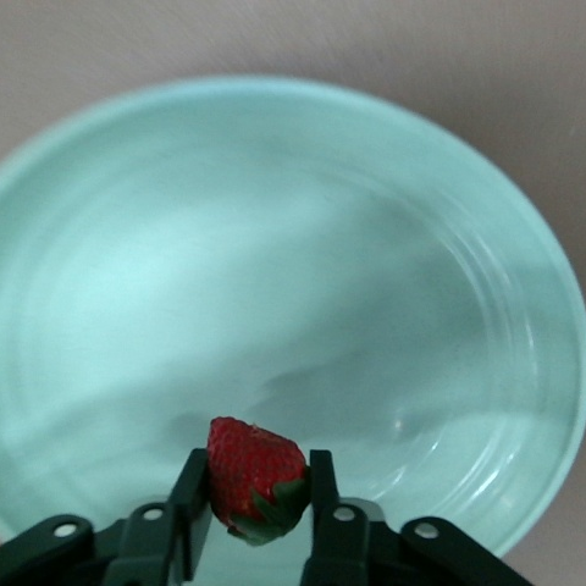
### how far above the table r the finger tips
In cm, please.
1.7 cm

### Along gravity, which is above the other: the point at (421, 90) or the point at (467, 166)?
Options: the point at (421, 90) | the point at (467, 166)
the point at (467, 166)

